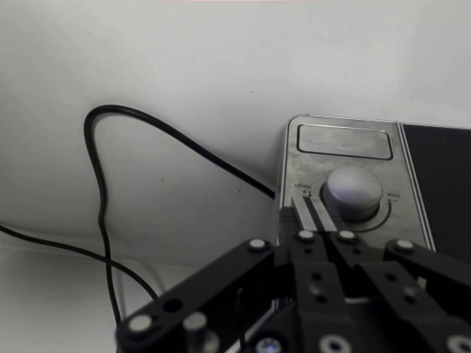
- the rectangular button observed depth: 22.5cm
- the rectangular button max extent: 6.1cm
